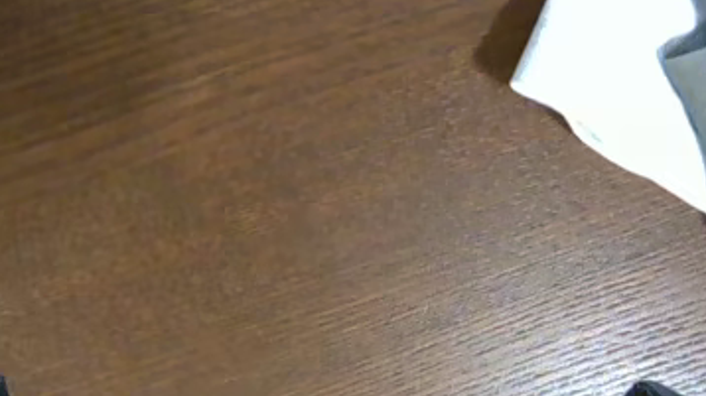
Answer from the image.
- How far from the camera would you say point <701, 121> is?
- 204 millimetres, roughly.
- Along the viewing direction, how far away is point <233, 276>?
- Maybe 200 millimetres.
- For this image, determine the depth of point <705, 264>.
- 220 millimetres.
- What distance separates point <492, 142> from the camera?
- 208 millimetres from the camera.
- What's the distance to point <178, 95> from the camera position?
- 194 millimetres or so.
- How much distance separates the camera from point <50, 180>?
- About 191 millimetres.
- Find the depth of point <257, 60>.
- 196 millimetres from the camera.
